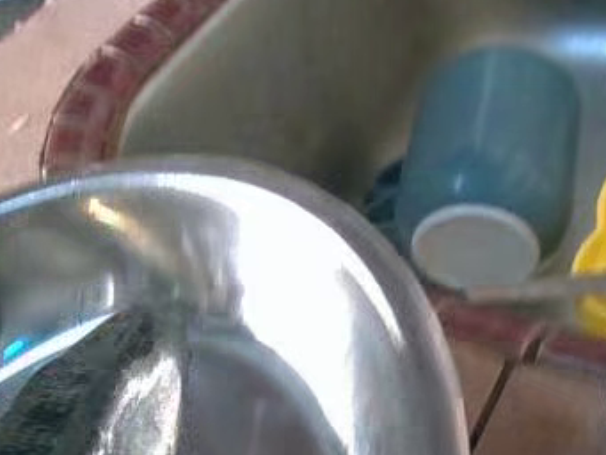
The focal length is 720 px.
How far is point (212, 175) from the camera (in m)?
0.14
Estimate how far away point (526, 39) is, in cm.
42.4
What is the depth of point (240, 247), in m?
0.14
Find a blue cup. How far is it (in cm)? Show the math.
Location: (486, 198)
Edges: (405, 161), (573, 173)
Span in pixels = sqrt((573 - 405)**2 + (173 - 161)**2) = 168 px
True span ~ 7.6 cm
Distance = focal length * true span / span in pixels = 720 * 7.6 / 168 = 32.6 cm
